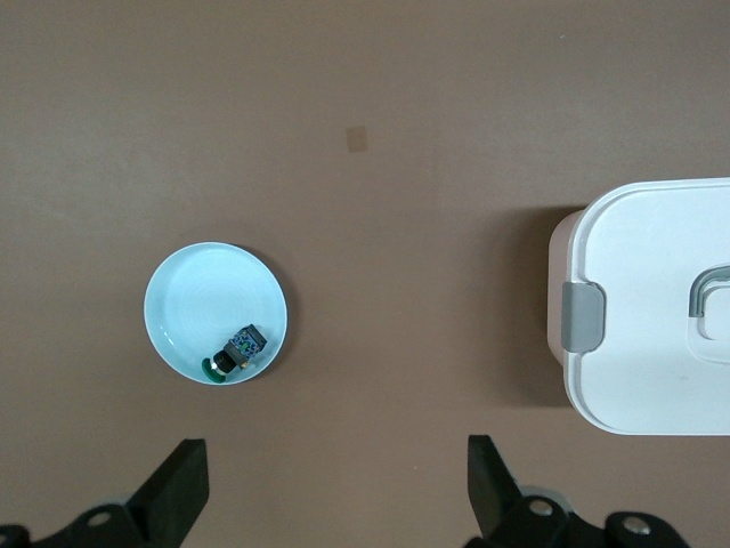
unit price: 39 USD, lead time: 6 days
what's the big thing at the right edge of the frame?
a white lidded container
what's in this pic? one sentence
A top-down view of a brown surface with a small object on a light blue plate, a white lidded container at the right, and black gripper parts along the bottom edge.
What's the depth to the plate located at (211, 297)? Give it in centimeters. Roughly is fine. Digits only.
57
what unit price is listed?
The listed unit price is 39 USD.
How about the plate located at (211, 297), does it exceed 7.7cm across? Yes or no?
Yes.
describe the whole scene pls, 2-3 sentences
A plain brown surface is seen from above, with a round pale blue plate on the left holding a small dark object with a patterned body and a green end. A white container with a closed lid and grey latch is cut off by the right edge. Two black gripper parts reach in from the bottom corners.
